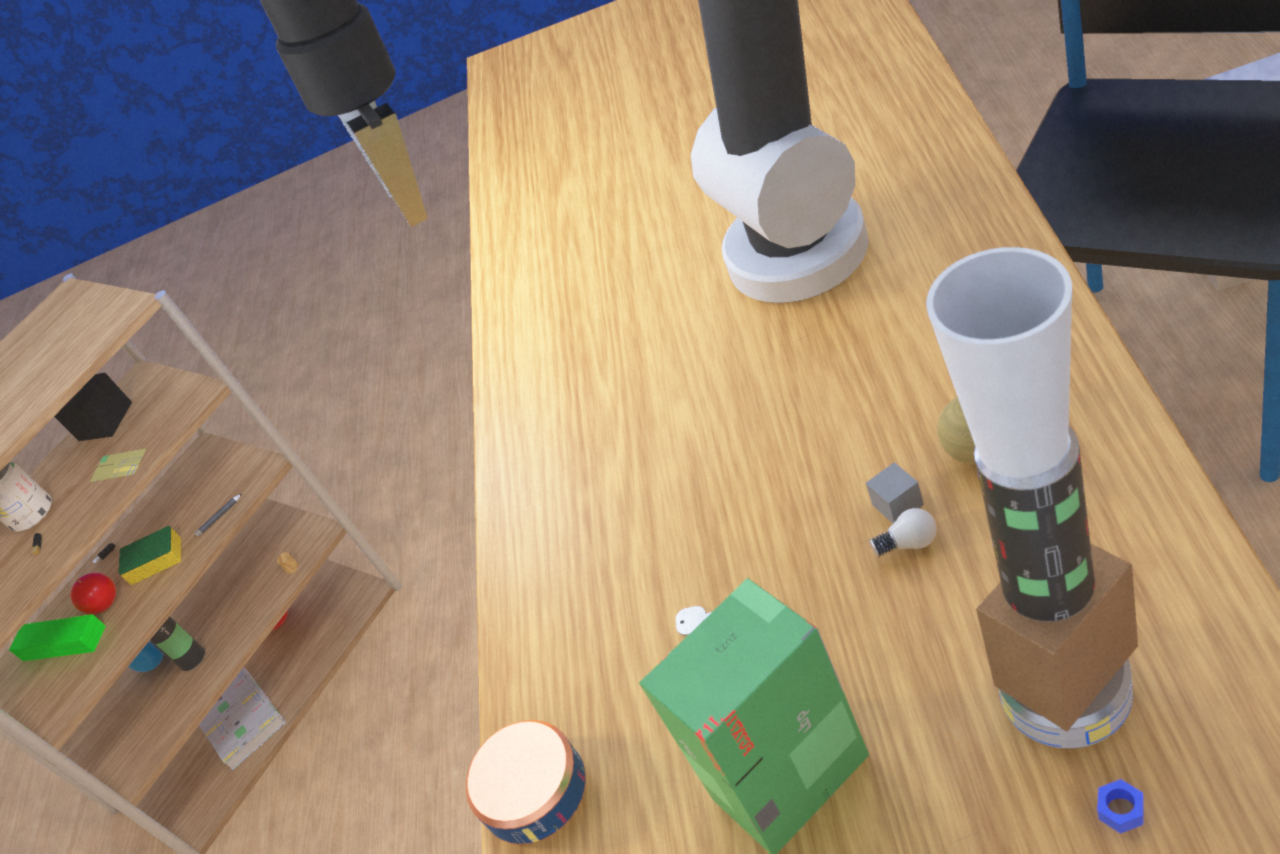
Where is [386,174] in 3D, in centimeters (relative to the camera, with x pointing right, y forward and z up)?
(-19.2, 91.0, 19.1)

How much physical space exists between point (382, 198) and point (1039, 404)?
3.080m

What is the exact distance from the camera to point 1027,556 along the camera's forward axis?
663 mm

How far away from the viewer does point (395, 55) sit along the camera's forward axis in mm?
3602

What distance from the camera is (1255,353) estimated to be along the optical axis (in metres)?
2.077

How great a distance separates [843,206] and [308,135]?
2.926m

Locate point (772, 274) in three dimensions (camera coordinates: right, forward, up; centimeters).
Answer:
(12.7, 115.3, 14.6)

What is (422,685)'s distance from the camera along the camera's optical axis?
2193 millimetres

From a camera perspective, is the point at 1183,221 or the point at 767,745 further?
the point at 1183,221

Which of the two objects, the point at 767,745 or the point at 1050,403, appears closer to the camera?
the point at 1050,403

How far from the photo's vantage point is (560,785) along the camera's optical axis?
0.855 metres

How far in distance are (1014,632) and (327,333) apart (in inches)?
102.02

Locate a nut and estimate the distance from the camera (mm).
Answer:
(1123,793), 749 mm

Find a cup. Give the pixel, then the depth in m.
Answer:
[1013,370], 0.553 m

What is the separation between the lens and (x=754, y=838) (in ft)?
2.668

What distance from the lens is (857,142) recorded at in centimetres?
131.1

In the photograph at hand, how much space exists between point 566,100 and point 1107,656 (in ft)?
3.560

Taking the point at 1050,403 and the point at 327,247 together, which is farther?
the point at 327,247

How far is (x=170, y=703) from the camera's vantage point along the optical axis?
6.811 ft
